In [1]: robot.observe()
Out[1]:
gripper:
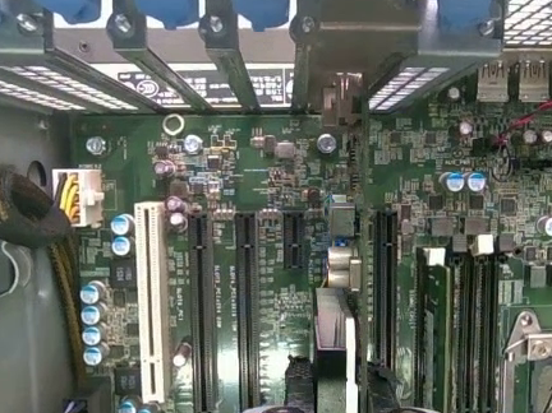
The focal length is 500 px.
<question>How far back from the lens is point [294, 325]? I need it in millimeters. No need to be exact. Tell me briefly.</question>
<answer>The distance between the lens and point [294, 325] is 227 millimetres.</answer>
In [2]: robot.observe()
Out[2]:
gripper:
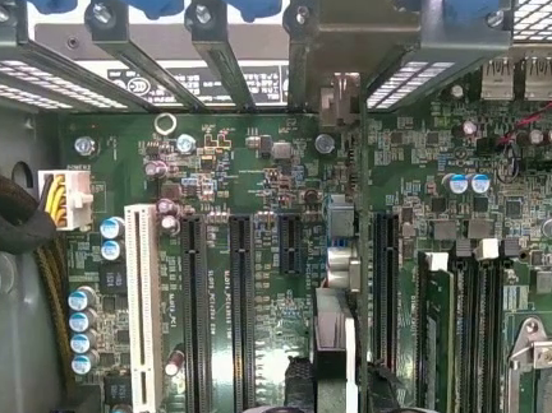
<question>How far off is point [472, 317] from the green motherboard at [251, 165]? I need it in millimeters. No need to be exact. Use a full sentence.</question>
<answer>The straight-line distance between the green motherboard at [251, 165] and point [472, 317] is 117 millimetres.</answer>
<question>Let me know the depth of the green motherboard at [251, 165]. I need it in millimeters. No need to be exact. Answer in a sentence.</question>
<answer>The distance from the camera to the green motherboard at [251, 165] comes out to 215 millimetres.</answer>
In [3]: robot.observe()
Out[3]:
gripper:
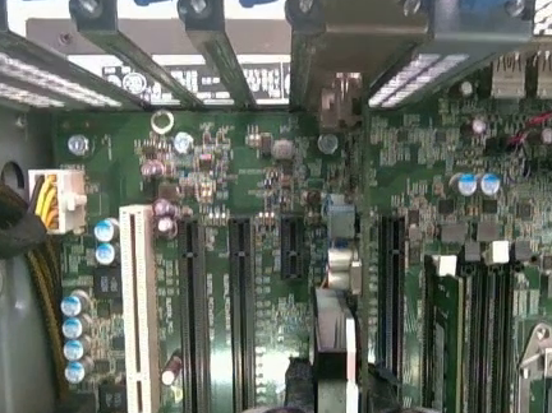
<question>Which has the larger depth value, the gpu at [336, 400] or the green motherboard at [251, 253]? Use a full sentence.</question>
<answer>Out of the gpu at [336, 400] and the green motherboard at [251, 253], the one further from the camera is the green motherboard.</answer>
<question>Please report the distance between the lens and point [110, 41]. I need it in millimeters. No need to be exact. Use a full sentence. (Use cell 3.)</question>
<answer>Seen from the camera, point [110, 41] lies at a depth of 106 millimetres.</answer>
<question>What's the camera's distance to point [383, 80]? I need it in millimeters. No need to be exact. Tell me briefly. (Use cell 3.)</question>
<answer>Point [383, 80] lies at roughly 141 millimetres from the camera.</answer>
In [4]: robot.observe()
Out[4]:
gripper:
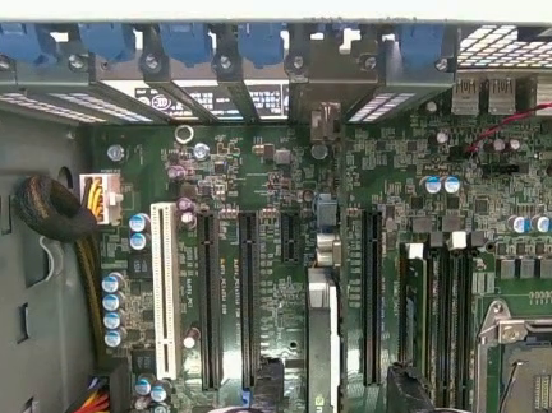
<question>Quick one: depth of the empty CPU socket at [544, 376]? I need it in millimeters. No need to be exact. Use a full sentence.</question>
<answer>The distance between the lens and the empty CPU socket at [544, 376] is 254 millimetres.</answer>
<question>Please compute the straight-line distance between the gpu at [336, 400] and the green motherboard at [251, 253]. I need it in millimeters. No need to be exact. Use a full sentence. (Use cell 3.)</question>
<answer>The real-world distance between the gpu at [336, 400] and the green motherboard at [251, 253] is approximately 87 millimetres.</answer>
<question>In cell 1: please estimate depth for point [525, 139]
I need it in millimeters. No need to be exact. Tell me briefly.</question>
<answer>The distance from the camera to point [525, 139] is 211 millimetres.</answer>
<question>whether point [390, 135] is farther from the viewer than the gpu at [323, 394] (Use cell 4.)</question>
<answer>Yes</answer>
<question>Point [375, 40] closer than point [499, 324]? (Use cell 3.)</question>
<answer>Yes</answer>
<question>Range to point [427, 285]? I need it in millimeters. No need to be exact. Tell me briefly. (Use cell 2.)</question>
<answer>Point [427, 285] is at a depth of 208 millimetres.</answer>
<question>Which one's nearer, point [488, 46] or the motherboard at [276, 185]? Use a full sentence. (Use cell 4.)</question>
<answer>Looking at point [488, 46] and the motherboard at [276, 185], the camera sits closer to point [488, 46].</answer>
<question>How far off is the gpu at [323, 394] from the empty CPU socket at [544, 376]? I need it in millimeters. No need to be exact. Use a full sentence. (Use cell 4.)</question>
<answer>The vector from the empty CPU socket at [544, 376] to the gpu at [323, 394] has a length of 142 millimetres.</answer>
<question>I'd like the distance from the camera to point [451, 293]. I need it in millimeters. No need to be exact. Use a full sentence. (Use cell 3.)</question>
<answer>From where the picture was taken, point [451, 293] is about 189 millimetres away.</answer>
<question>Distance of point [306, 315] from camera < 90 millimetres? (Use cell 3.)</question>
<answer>No</answer>
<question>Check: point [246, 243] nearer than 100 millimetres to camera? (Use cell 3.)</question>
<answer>No</answer>
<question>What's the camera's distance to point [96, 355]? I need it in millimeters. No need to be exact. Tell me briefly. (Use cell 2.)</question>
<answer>From the lens, point [96, 355] is about 218 millimetres away.</answer>
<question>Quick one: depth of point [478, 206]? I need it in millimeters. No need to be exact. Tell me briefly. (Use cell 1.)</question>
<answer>The depth of point [478, 206] is 222 millimetres.</answer>
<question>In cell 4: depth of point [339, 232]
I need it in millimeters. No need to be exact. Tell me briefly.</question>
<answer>The z-distance from the camera to point [339, 232] is 190 millimetres.</answer>
